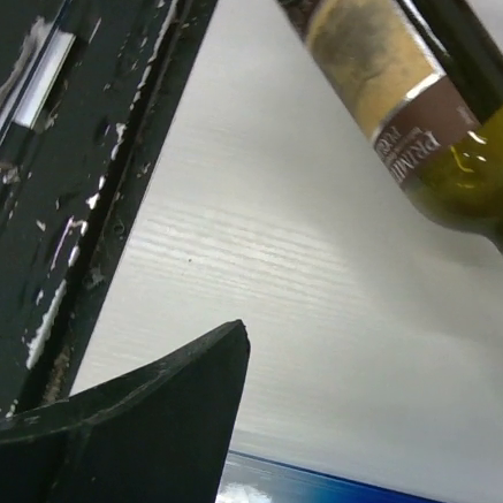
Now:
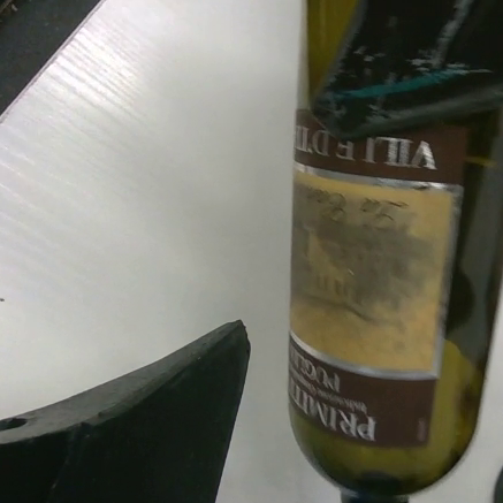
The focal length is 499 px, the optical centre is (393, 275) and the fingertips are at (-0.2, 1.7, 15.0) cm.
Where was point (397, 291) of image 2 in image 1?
[378, 42]
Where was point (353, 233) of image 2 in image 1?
[337, 37]
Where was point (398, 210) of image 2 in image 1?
[344, 0]
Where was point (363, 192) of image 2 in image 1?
[325, 11]
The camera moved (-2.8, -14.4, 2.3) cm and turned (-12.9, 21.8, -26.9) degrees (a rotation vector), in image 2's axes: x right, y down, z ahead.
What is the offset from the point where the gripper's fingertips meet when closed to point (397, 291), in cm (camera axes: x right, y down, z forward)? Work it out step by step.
Match in image 1: (378, 42)
Lens distortion: small
With the camera's turn undone = (378, 42) rotated by (12.9, -21.8, 26.9) degrees = (330, -151)
Shift in y = -151 - 291 = -442 px
Pixels from centre = -151 - 275 = -426 px
Depth = (focal length × move down - pixels from centre × move ahead) / shift = (499 × (-14.4) - (-426) × 2.3) / (-442) = (-7185.6 - (-979.8)) / (-442) = -6205.8 / (-442) = 14.0 cm
Right of the camera = (x - centre x) × depth / focal length = (397 - 393) × 14.0 / 499 = 0.1 cm
Down from the camera = (y - centre y) × depth / focal length = (291 - 275) × 14.0 / 499 = 0.4 cm
From the fingertips = (right, down, depth) - fingertips = (0.1, 0.4, 14.0) - (-0.2, 1.7, 15.0) = (0.3, -1.3, -1.0) cm
Between the fingers? maybe
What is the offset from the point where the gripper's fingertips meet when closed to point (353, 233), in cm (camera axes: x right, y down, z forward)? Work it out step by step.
Match in image 1: (337, 37)
Lens distortion: small
With the camera's turn undone = (337, 37) rotated by (12.9, -21.8, 26.9) degrees = (289, -195)
Shift in y = -195 - 233 = -428 px
Pixels from centre = -195 - 275 = -470 px
Depth = (focal length × move down - pixels from centre × move ahead) / shift = (499 × (-14.4) - (-470) × 2.3) / (-428) = (-7185.6 - (-1081)) / (-428) = -6104.6 / (-428) = 14.3 cm
Right of the camera = (x - centre x) × depth / focal length = (353 - 393) × 14.3 / 499 = -1.1 cm
Down from the camera = (y - centre y) × depth / focal length = (233 - 275) × 14.3 / 499 = -1.2 cm
From the fingertips = (right, down, depth) - fingertips = (-1.1, -1.2, 14.3) - (-0.2, 1.7, 15.0) = (-0.9, -2.9, -0.7) cm
Between the fingers? no
